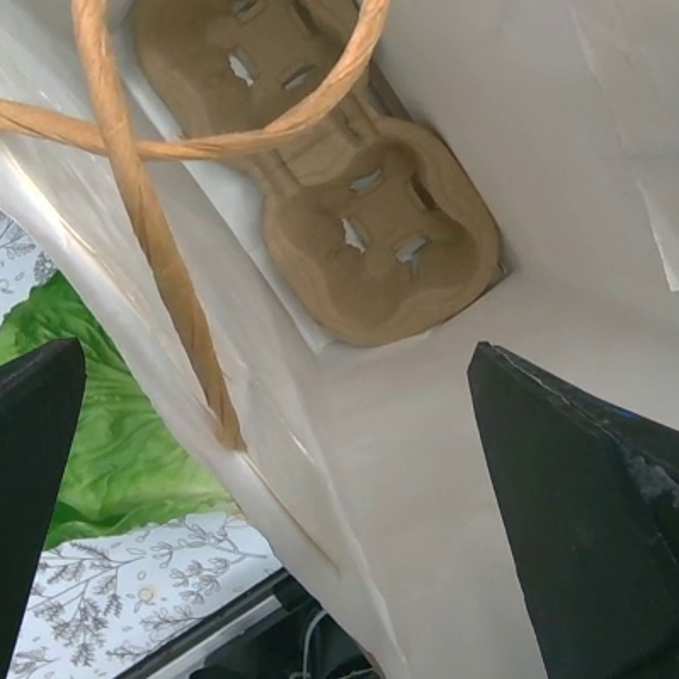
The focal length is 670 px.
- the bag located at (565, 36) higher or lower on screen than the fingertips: higher
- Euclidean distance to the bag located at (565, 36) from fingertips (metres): 0.103
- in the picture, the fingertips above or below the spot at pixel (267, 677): above
